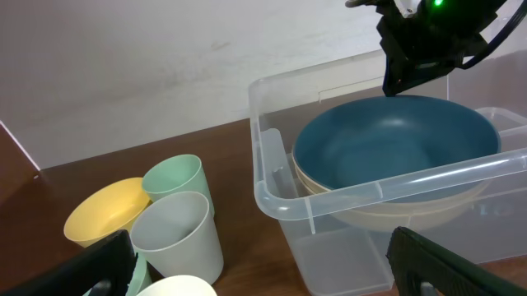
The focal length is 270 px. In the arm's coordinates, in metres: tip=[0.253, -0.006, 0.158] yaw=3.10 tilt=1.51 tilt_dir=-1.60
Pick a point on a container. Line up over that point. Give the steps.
Container: at (339, 247)
Where the gripper would land: below the image
Gap right in the image ≈ 0.036 m
Gap up in the image ≈ 0.072 m
Image right, in the arm's axes = (cos(yaw), sin(yaw)) = (cos(3.10), sin(3.10)) = (-0.999, 0.042)
Image up, in the arm's axes = (-sin(yaw), cos(yaw)) = (-0.042, -0.999)
Move = gap right * image right + gap up * image up = 0.036 * (-0.999, 0.042) + 0.072 * (-0.042, -0.999) = (-0.039, -0.070) m
New position = tip + move = (0.253, -0.006) + (-0.039, -0.070) = (0.214, -0.076) m
Length of the move = sqrt((-0.039)^2 + (-0.070)^2) = 0.080 m
Already lined up (within 0.02 m)? 0.080 >= 0.02, so no
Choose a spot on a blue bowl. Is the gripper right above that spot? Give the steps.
Blue bowl: at (383, 136)
Where the gripper would land: below the image
Gap right in the image ≈ 0.139 m
Gap up in the image ≈ 0.261 m
Image right, in the arm's axes = (cos(yaw), sin(yaw)) = (cos(3.10), sin(3.10)) = (-0.999, 0.042)
Image up, in the arm's axes = (-sin(yaw), cos(yaw)) = (-0.042, -0.999)
Move = gap right * image right + gap up * image up = 0.139 * (-0.999, 0.042) + 0.261 * (-0.042, -0.999) = (-0.150, -0.255) m
New position = tip + move = (0.253, -0.006) + (-0.150, -0.255) = (0.103, -0.261) m
Length of the move = sqrt((-0.150)^2 + (-0.255)^2) = 0.296 m
Lined up (within 0.02 m)? 0.296 >= 0.02, so no
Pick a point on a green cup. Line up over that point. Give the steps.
Green cup: at (176, 176)
Where the gripper would land: below the image
Gap right in the image ≈ -0.146 m
Gap up in the image ≈ 0.230 m
Image right, in the arm's axes = (cos(yaw), sin(yaw)) = (cos(3.10), sin(3.10)) = (-0.999, 0.042)
Image up, in the arm's axes = (-sin(yaw), cos(yaw)) = (-0.042, -0.999)
Move = gap right * image right + gap up * image up = -0.146 * (-0.999, 0.042) + 0.230 * (-0.042, -0.999) = (0.136, -0.236) m
New position = tip + move = (0.253, -0.006) + (0.136, -0.236) = (0.389, -0.242) m
Length of the move = sqrt(0.136^2 + (-0.236)^2) = 0.272 m
Already lined up (within 0.02 m)? 0.272 >= 0.02, so no
